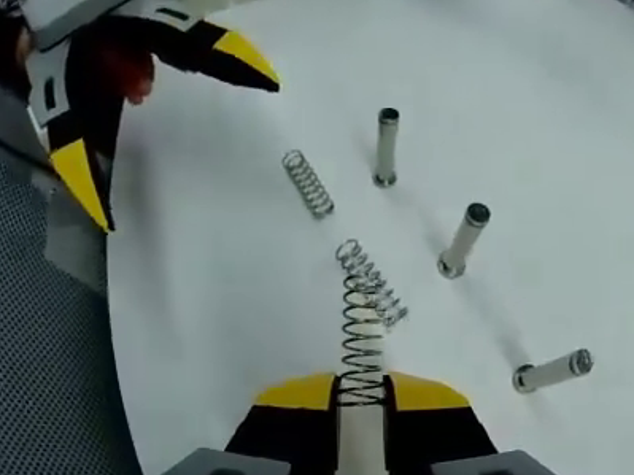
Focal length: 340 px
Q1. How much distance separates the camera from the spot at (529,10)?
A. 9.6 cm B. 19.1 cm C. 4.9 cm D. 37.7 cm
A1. D

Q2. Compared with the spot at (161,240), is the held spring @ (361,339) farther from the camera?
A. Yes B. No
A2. B

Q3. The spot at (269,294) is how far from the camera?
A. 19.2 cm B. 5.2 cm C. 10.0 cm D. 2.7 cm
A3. A

